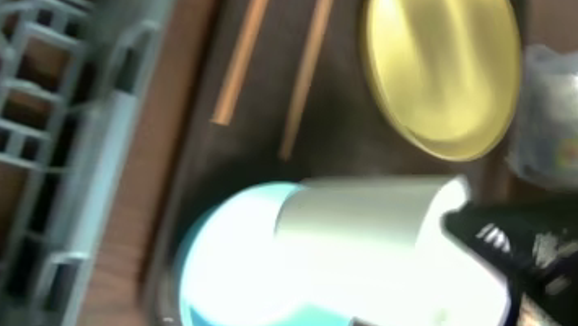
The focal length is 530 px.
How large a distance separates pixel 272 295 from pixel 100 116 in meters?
0.183

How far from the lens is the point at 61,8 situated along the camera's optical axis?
27.6 cm

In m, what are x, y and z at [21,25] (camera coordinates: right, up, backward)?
(-0.132, 0.068, -0.268)

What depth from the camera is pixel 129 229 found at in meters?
0.308

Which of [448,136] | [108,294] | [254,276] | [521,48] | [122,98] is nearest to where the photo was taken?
[122,98]

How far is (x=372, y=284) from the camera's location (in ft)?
0.833

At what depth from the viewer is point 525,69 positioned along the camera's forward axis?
0.512 metres

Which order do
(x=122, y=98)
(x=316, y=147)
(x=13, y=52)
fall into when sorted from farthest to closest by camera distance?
(x=316, y=147) > (x=13, y=52) > (x=122, y=98)

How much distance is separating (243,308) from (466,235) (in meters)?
0.155

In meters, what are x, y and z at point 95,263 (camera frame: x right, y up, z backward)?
(-0.107, -0.056, -0.298)

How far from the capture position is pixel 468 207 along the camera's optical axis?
263 millimetres

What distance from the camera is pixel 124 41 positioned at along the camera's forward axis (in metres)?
0.228

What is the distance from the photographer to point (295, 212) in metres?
0.303

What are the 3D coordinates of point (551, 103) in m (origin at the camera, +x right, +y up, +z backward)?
(0.260, 0.059, -0.512)

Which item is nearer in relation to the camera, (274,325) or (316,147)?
(274,325)

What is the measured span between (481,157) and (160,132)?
30.0 cm

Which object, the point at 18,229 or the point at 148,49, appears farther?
the point at 18,229

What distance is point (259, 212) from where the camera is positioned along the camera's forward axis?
1.107 feet

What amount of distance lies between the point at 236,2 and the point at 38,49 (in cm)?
12.5

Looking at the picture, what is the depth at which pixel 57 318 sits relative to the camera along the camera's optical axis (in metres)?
0.200

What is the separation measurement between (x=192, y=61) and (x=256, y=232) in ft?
0.377

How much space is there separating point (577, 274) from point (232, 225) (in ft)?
0.639

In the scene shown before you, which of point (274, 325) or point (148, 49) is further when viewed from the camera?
point (274, 325)
